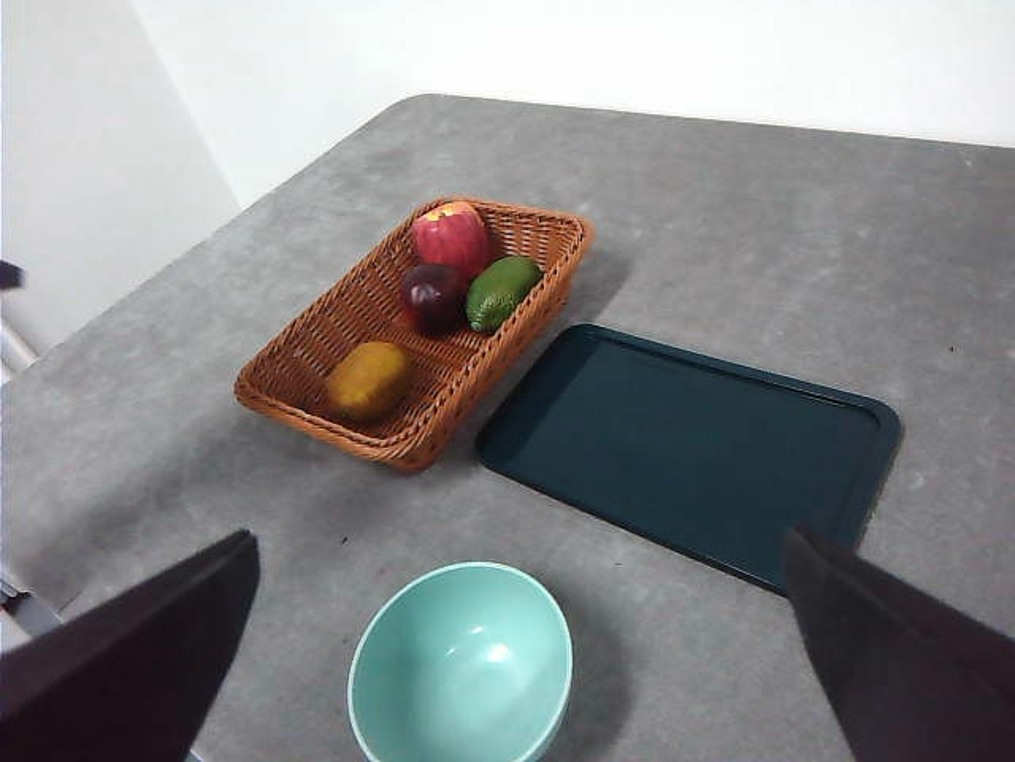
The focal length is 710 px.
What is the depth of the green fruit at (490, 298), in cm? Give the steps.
Actual span ~ 7.6 cm
Edges: (468, 321), (530, 259)
Span in pixels = sqrt((530 - 468)**2 + (321 - 259)**2) = 88 px
Depth = focal length * actual span / span in pixels = 710 * 7.6 / 88 = 61.3 cm
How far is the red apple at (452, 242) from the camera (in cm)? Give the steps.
Actual span ~ 6.5 cm
Edges: (418, 254), (486, 232)
Span in pixels = sqrt((486 - 418)**2 + (254 - 232)**2) = 71 px
Depth = focal length * actual span / span in pixels = 710 * 6.5 / 71 = 65.0 cm
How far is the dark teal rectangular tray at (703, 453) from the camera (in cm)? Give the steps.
Actual span ~ 26.7 cm
Edges: (527, 376), (868, 513)
Span in pixels = sqrt((868 - 527)**2 + (513 - 376)**2) = 367 px
Depth = focal length * actual span / span in pixels = 710 * 26.7 / 367 = 51.7 cm
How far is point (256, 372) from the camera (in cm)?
58.1
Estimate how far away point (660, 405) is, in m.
0.539
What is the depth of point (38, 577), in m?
0.553
